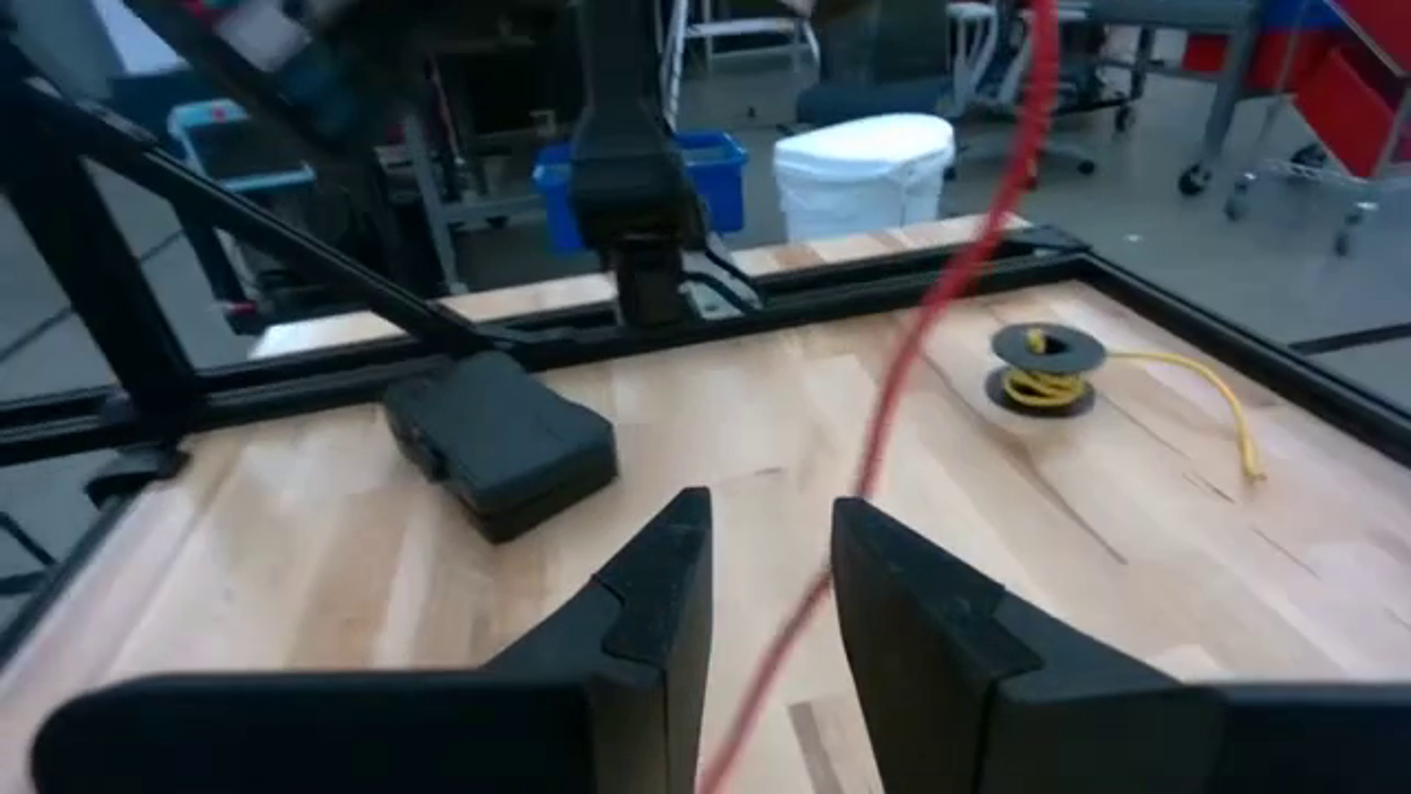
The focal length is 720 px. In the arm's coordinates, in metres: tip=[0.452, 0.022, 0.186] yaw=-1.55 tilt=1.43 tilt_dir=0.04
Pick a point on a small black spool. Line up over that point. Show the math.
Small black spool: pixel (1074, 353)
Where the gripper would land: below the image
Error right in the image ≈ 0.201 m
Error up in the image ≈ 0.316 m
Image right, in the arm's axes = (cos(yaw), sin(yaw)) = (cos(-1.55), sin(-1.55)) = (0.021, -1.000)
Image up, in the arm's axes = (-sin(yaw), cos(yaw)) = (1.000, 0.021)
Move = error right · image right + error up · image up = 0.201 · (0.021, -1.000) + 0.316 · (1.000, 0.021) = (0.320, -0.194) m
Target = tip + move = (0.452, 0.022) + (0.320, -0.194) = (0.772, -0.172) m
Distance to move = √(0.320² + (-0.194)²) = 0.374 m
Lined up already (within 0.02 m)? 0.374 ≥ 0.02, so no
